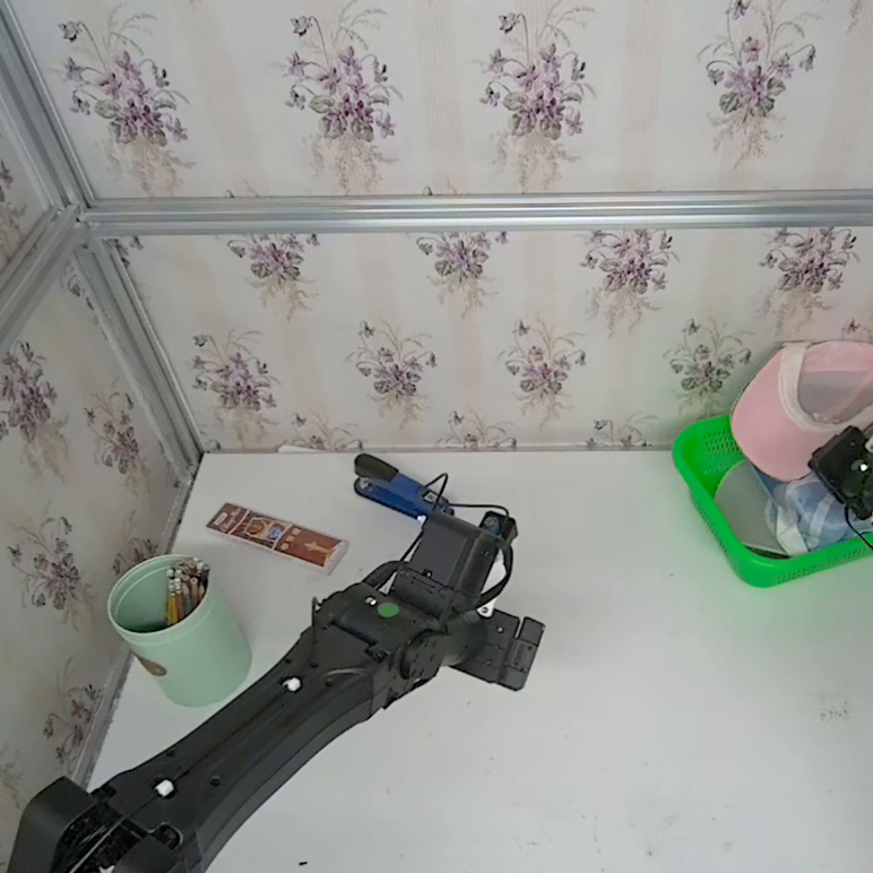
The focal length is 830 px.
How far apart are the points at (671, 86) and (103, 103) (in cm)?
61.0
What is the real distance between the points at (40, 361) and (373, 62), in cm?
48.9
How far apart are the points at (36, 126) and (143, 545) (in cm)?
52.2
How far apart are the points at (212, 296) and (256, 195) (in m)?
0.168
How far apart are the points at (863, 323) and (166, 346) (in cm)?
95.0
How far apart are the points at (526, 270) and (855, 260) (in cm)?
42.0
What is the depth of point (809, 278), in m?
1.074
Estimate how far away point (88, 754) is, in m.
0.961
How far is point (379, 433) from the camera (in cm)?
122.8
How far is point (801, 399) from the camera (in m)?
1.113
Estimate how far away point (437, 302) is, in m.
1.087
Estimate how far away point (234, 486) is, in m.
1.188
